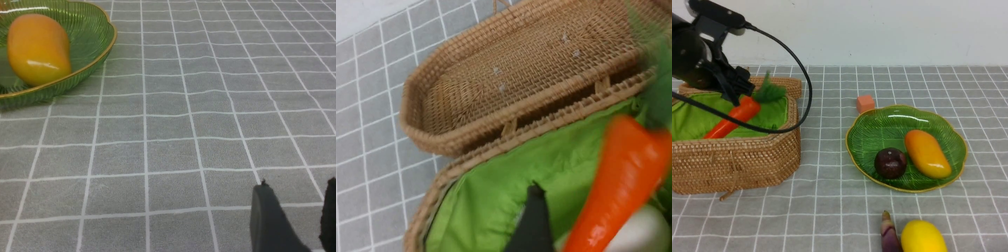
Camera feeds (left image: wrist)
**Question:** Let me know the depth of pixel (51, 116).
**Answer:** 344 millimeters

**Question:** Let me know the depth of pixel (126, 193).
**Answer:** 271 millimeters

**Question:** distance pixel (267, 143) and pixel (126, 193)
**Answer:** 150 millimeters

